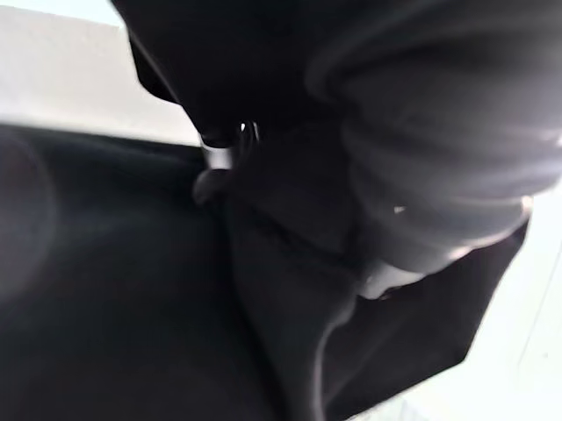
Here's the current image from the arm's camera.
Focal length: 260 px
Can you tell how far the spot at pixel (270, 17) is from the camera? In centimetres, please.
about 7 centimetres

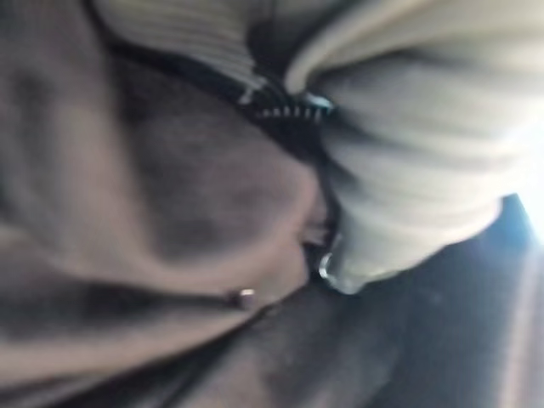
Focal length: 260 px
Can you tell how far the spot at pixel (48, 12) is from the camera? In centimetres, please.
about 7 centimetres

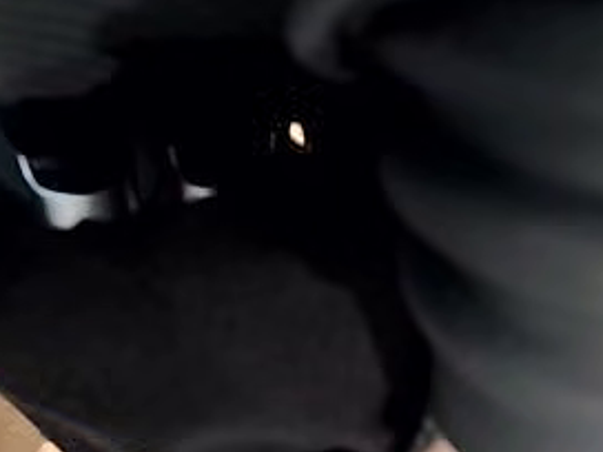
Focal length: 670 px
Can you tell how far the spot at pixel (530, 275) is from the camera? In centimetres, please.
about 6 centimetres

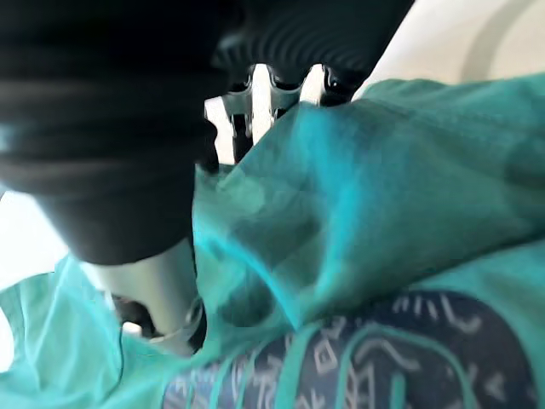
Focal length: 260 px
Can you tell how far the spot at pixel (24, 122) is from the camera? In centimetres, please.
about 5 centimetres

